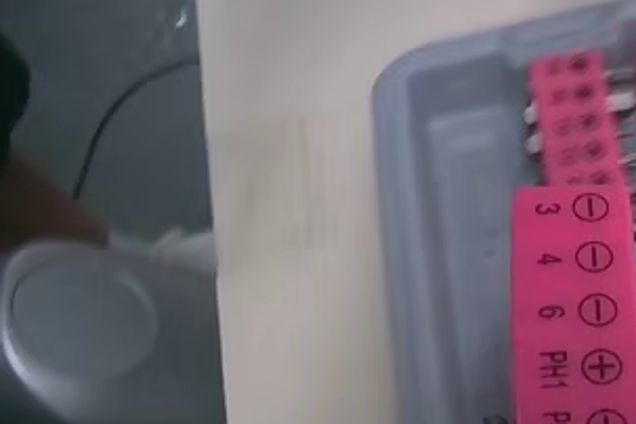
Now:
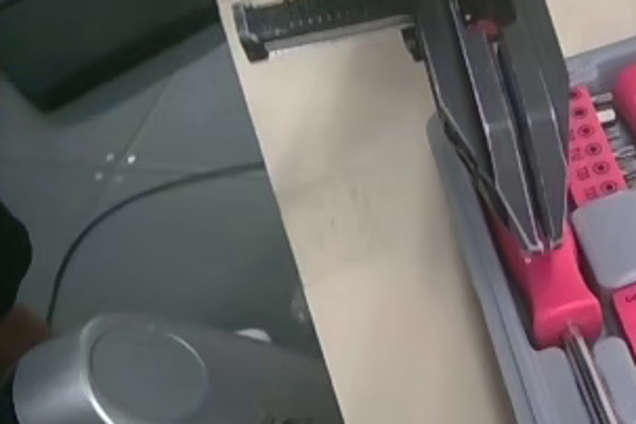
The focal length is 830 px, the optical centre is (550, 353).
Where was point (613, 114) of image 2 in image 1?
[634, 98]
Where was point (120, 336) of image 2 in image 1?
[52, 274]
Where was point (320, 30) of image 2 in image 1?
moved
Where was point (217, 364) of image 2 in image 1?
[167, 312]
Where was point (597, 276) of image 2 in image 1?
hidden
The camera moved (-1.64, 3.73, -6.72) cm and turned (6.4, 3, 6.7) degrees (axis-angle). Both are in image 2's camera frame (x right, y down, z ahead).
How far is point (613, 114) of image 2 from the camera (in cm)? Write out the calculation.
Same point in image 1: (634, 98)
Lens distortion: small
Without the rotation = (634, 98) rotated by (-6.4, -3, -6.7) degrees = (565, 192)
Parallax in y = 192 - 114 = 78 px
Pixels from centre = 192 - 353 = -161 px
Depth = (focal length · move down - pixels from centre · move ahead) / parallax = (830 · 3.73 - (-161) · (-6.72)) / 78 = (3095.9 - 1081.92) / 78 = 2013.98 / 78 = 25.8 cm
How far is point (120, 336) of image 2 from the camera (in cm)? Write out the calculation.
Same point in image 1: (52, 274)
Lens distortion: small
Without the rotation = (52, 274) rotated by (-6.4, -3, -6.7) degrees = (-9, 429)
Parallax in x = -9 - 120 = -129 px
Pixels from centre = -9 - 550 = -559 px
Depth = (focal length · move right - pixels from centre · move ahead) / parallax = (830 · (-1.64) - (-559) · (-6.72)) / (-129) = (-1361.2 - 3756.48) / (-129) = -5117.68 / (-129) = 39.7 cm
